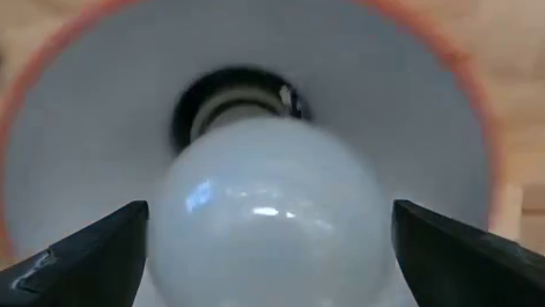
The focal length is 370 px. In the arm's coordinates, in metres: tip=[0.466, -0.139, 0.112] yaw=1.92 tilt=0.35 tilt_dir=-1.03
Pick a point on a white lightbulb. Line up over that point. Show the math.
White lightbulb: at (263, 214)
Where the gripper would land: (271, 215)
Gap right in the picture ~ 0.000 m
Gap up in the picture ~ 0.006 m
Picture right, in the arm's axes = (cos(yaw), sin(yaw)) = (cos(1.92), sin(1.92)) = (-0.342, 0.940)
Picture up, in the arm's axes = (-sin(yaw), cos(yaw)) = (-0.940, -0.342)
Move = gap right * picture right + gap up * picture up = 0.000 * (-0.342, 0.940) + 0.006 * (-0.940, -0.342) = (-0.006, -0.002) m
Goal = tip + move = (0.466, -0.139) + (-0.006, -0.002) = (0.460, -0.141) m
Length of the move = sqrt((-0.006)**2 + (-0.002)**2) = 0.006 m
Lined up before moving (within 0.02 m)? 0.006 < 0.02, so yes
